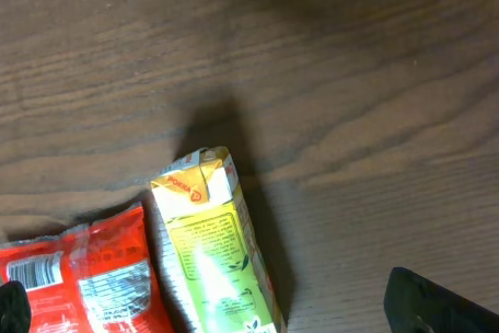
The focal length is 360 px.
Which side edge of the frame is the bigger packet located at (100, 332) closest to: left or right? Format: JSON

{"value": "left"}

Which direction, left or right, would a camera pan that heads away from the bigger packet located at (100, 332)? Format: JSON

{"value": "right"}

